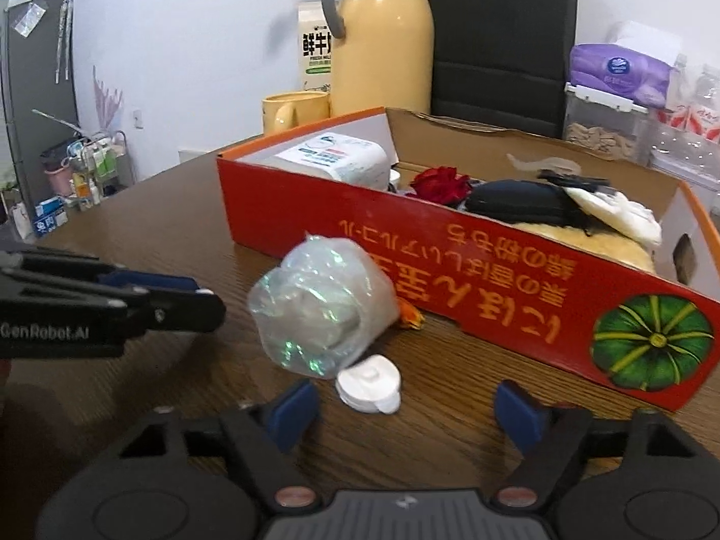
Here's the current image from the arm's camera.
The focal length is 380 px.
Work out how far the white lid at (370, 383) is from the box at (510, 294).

around 76 mm

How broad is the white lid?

around 29 mm

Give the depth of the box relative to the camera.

around 172 mm

